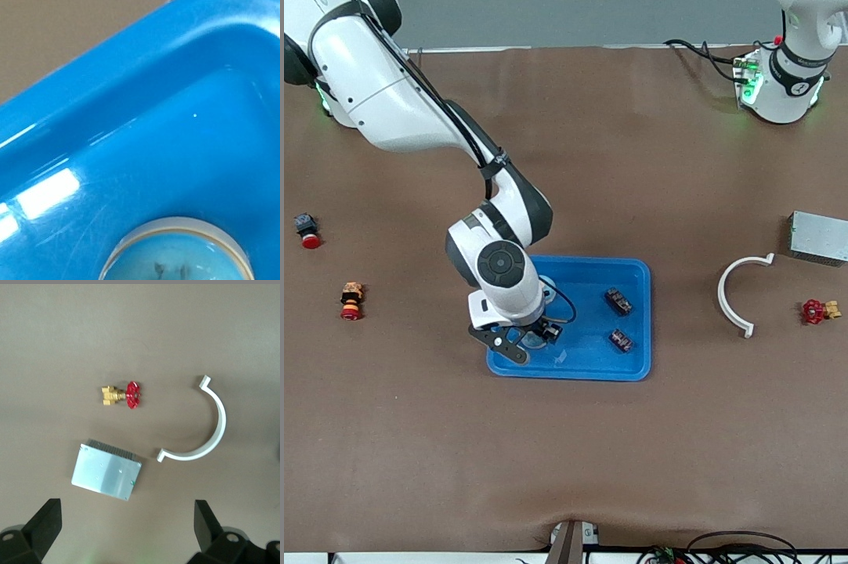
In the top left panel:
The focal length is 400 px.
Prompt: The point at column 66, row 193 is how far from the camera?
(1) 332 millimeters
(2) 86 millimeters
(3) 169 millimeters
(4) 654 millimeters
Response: 3

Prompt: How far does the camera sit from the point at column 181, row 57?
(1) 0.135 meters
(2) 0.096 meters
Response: 1

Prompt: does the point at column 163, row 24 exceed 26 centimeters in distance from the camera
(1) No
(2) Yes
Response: 1

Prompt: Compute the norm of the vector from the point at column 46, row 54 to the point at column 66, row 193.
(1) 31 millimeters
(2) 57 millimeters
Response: 2

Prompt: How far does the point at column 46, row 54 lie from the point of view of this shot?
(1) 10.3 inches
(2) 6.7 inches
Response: 2

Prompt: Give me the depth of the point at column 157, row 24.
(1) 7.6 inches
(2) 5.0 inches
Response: 2

